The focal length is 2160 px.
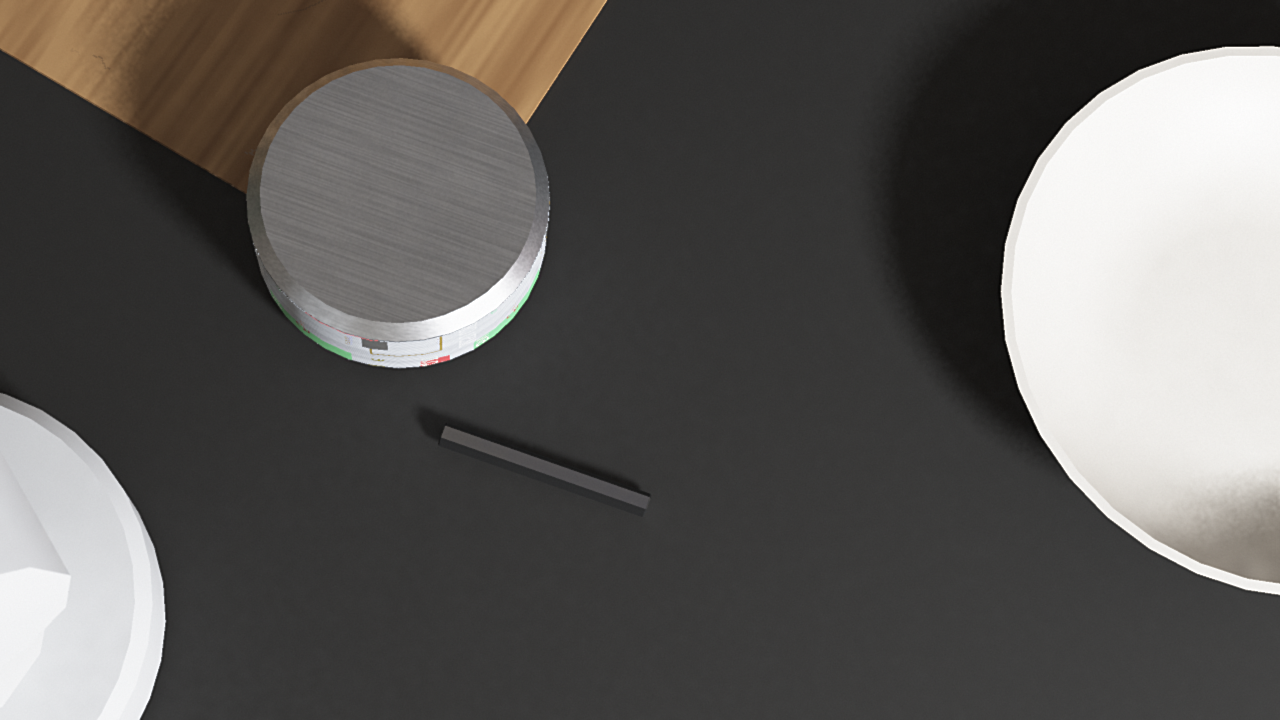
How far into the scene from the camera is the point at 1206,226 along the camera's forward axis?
2.159ft

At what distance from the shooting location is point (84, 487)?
576 mm

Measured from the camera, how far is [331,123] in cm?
60.9

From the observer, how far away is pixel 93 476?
57.7 cm

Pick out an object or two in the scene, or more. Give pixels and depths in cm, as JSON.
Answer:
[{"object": "can", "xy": [398, 212], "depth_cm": 60.3}]

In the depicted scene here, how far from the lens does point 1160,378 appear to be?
0.643 meters

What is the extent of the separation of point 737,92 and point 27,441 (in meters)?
0.235

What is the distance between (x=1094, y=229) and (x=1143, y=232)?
1.8cm

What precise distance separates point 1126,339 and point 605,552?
0.169 metres

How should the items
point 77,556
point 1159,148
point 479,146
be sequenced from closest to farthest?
1. point 77,556
2. point 479,146
3. point 1159,148

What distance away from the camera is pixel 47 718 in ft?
1.832

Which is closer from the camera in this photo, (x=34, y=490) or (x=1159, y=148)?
(x=34, y=490)

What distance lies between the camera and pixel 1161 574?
63.0 centimetres

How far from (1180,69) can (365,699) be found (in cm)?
30.2

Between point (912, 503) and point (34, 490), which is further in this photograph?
point (912, 503)

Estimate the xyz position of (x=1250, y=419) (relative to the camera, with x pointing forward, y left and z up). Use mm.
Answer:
(642, -181, -18)

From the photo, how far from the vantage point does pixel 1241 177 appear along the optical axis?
0.661 metres

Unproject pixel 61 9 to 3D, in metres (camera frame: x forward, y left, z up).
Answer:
(0.649, 0.174, 0.105)
